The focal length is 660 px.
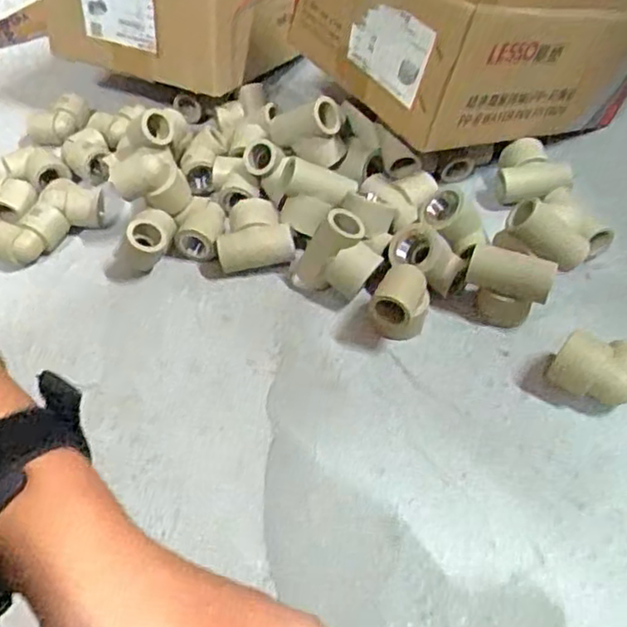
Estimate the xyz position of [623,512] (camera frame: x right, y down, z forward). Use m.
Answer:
(0.200, 0.129, 0.430)

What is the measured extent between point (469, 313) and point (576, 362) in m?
0.104

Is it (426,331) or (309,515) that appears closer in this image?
(309,515)

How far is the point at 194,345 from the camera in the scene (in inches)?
21.07

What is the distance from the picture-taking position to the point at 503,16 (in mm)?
507

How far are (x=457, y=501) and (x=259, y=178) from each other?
1.131 ft

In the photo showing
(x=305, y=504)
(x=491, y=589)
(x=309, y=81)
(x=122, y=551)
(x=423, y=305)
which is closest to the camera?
(x=122, y=551)

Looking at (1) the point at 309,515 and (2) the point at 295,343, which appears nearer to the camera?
(1) the point at 309,515

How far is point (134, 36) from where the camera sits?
0.664 m

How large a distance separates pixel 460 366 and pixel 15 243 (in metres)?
0.402

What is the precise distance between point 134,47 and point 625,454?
1.904 feet

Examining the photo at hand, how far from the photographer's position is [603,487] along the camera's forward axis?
0.443 meters

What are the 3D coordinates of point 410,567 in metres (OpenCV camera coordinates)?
(0.061, 0.158, 0.414)

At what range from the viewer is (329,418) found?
0.488 meters

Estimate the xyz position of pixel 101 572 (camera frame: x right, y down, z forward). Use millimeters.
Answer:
(-66, 80, 206)

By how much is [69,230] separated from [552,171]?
452 millimetres

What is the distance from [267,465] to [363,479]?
6.8 centimetres

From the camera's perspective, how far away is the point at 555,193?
58.3 centimetres

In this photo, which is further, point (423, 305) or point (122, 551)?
point (423, 305)

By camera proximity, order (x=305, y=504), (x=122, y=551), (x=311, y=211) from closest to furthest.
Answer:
1. (x=122, y=551)
2. (x=305, y=504)
3. (x=311, y=211)

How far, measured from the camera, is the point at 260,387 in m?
0.506

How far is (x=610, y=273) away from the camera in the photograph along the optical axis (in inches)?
23.09

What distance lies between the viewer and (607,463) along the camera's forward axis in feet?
1.494
